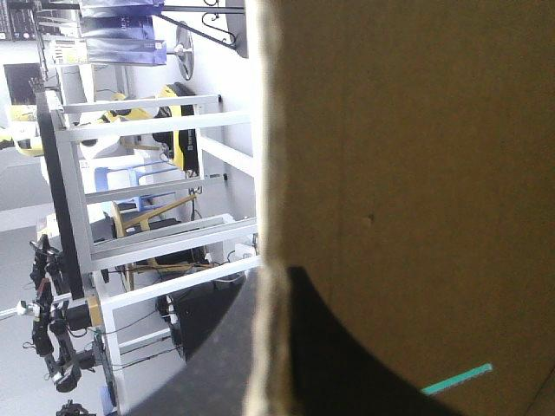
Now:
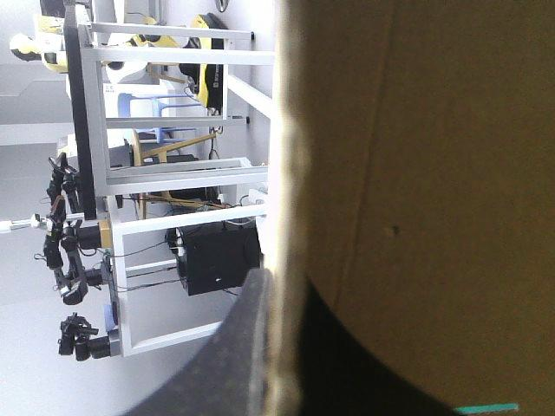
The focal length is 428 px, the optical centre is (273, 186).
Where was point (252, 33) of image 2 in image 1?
[219, 96]
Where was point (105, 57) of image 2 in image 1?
[79, 137]
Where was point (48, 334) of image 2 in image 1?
out of view
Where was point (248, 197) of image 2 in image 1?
[235, 252]
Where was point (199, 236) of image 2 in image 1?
[189, 299]
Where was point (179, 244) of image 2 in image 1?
[171, 311]
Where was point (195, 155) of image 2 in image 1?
[177, 218]
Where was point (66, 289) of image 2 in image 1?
[58, 375]
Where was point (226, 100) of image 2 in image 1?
[202, 161]
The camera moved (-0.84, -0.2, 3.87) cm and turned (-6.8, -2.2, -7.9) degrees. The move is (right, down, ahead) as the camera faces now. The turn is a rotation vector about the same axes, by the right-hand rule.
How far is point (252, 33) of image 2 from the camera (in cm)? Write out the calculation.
Match in image 1: (219, 96)
Lens distortion: small
With the camera's turn undone = (219, 96) rotated by (6.8, 2.2, 7.9) degrees = (251, 36)
Parallax in y = 36 − 33 = 3 px, too small to triangulate
Depth ≈ 274.0 cm
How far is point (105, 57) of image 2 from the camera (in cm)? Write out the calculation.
Match in image 1: (79, 137)
Lens distortion: small
With the camera's turn undone = (79, 137) rotated by (6.8, 2.2, 7.9) degrees = (106, 60)
Parallax in y = 60 − 57 = 3 px, too small to triangulate
Depth ≈ 156.8 cm
